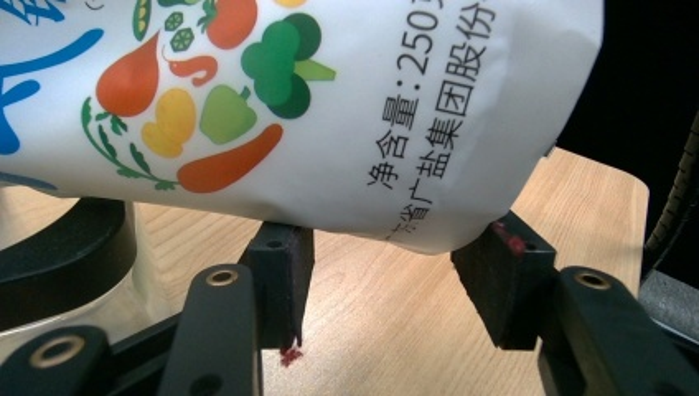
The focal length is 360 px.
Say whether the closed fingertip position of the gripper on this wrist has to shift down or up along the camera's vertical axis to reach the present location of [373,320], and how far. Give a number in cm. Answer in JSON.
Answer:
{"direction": "down", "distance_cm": 5.1}

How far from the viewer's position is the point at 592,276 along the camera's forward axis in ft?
0.220

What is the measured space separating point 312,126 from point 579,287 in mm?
55

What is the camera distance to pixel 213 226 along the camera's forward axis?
0.212 m

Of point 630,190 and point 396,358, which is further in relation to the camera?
point 630,190

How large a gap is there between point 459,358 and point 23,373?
15.3 cm

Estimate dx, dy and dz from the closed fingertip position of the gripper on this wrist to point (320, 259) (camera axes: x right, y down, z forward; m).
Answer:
(-0.026, 0.027, 0.086)

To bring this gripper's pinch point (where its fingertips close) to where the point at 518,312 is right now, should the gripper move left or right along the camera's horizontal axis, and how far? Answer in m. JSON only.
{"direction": "right", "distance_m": 0.025}

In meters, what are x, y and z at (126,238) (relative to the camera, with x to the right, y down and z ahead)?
(-0.060, 0.011, 0.096)

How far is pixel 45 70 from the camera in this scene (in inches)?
2.29

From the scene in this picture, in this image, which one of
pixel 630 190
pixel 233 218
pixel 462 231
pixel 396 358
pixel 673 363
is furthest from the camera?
pixel 630 190

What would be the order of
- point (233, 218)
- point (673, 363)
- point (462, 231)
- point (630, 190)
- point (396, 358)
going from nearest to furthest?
point (673, 363), point (462, 231), point (396, 358), point (233, 218), point (630, 190)

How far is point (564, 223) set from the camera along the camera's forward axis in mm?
253

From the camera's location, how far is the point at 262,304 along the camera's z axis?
0.231ft

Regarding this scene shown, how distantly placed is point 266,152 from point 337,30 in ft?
0.073

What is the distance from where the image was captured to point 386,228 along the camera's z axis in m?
0.069

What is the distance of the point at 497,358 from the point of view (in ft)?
0.531

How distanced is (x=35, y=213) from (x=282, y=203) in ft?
0.708

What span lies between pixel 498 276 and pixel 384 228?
0.028 m

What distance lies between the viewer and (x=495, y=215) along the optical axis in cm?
6.9

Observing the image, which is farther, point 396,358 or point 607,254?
point 607,254

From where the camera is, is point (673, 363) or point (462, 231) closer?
point (673, 363)

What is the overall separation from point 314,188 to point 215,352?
0.030 meters

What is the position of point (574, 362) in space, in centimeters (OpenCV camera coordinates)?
(4.0, 3.0, 6.4)

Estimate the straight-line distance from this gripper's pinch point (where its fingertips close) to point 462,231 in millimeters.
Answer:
43

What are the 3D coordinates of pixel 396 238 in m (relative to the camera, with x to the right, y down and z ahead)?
(0.009, 0.008, 0.072)

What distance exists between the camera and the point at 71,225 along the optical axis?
0.295ft
